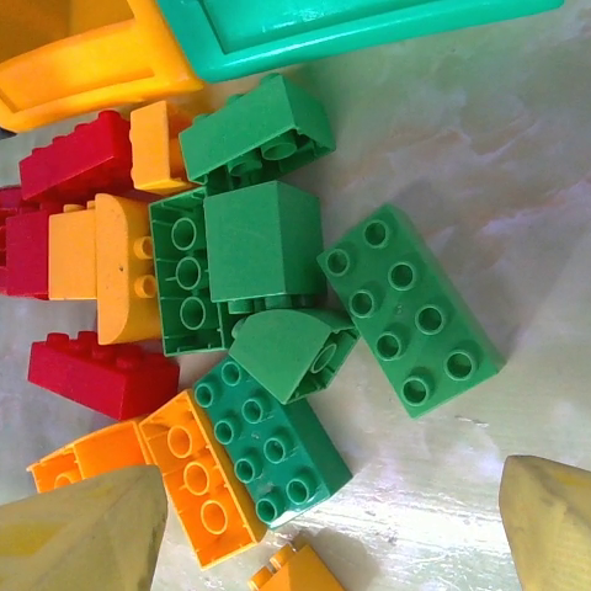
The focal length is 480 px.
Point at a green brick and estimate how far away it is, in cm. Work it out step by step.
Pixel: (410, 308)
Edge pixels: (356, 225), (459, 393)
Size in the image = √((459 − 356)² + (393 − 225)²) = 197 px
Real size ≈ 6.2 cm
Depth = focal length × real size / size in the image = 480 × 6.2 / 197 = 15.1 cm
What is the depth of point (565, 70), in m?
0.15
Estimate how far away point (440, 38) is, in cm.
16.7
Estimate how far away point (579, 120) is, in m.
0.15
